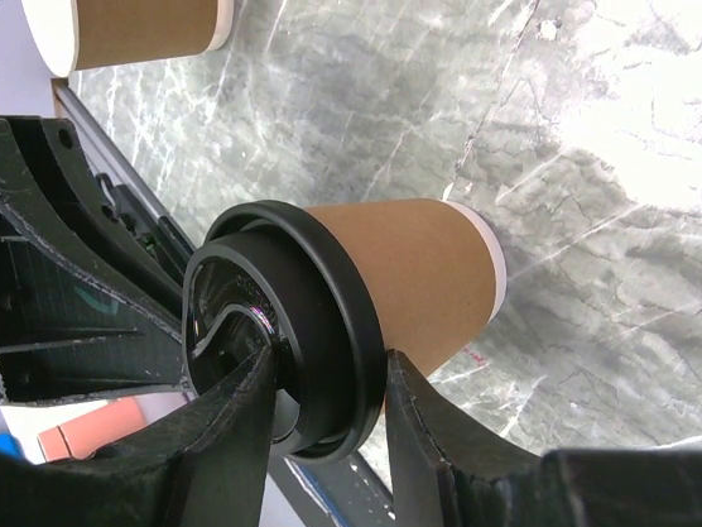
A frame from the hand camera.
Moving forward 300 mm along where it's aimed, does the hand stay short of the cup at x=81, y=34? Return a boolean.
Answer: false
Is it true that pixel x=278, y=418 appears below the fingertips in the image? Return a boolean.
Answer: true
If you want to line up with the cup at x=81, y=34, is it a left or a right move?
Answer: left
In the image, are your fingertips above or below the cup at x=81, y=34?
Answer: below
